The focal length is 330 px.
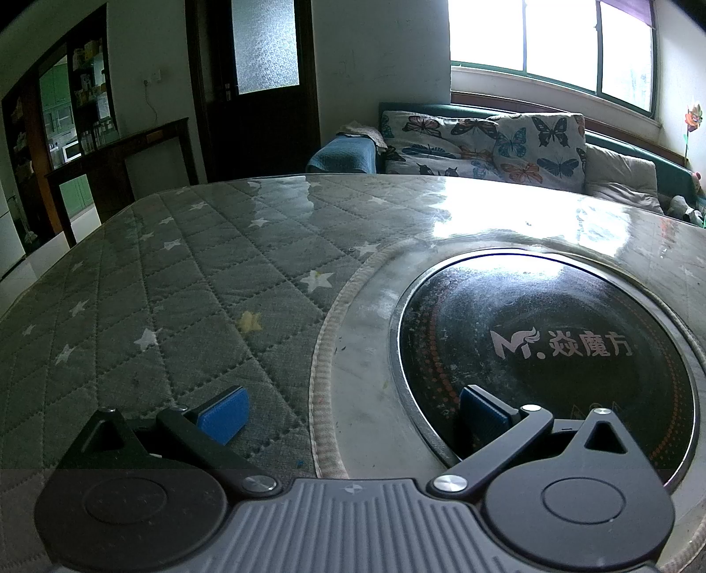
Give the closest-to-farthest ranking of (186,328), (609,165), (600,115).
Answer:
(186,328) → (609,165) → (600,115)

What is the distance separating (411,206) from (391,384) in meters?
0.254

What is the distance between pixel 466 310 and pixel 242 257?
20.0 centimetres

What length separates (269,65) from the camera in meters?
1.863

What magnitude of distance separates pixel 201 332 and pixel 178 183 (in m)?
2.463

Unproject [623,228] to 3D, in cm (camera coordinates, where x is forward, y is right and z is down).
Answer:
(33.4, 37.4, -11.7)

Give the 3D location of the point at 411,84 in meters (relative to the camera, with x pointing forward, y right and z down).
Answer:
(1.547, 0.322, -1.318)

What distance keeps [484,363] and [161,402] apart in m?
0.193

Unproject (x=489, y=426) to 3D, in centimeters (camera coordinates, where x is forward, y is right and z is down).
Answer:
(11.3, 5.1, 4.3)

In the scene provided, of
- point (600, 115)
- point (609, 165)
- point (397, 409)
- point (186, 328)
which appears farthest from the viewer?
point (600, 115)

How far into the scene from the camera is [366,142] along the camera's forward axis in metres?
1.322

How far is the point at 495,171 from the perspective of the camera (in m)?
1.444

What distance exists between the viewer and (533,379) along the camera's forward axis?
170 millimetres

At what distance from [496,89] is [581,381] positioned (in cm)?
258.6

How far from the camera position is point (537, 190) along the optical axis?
0.429 meters

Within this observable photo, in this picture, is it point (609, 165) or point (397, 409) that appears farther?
point (609, 165)

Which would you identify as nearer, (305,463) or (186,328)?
(305,463)

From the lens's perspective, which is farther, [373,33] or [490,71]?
[490,71]

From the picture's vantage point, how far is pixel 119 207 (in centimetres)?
215.1

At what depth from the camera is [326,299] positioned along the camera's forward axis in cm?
23.2

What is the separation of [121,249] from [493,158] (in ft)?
5.437

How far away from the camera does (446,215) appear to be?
34.4 centimetres

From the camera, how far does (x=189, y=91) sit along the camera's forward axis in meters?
1.671
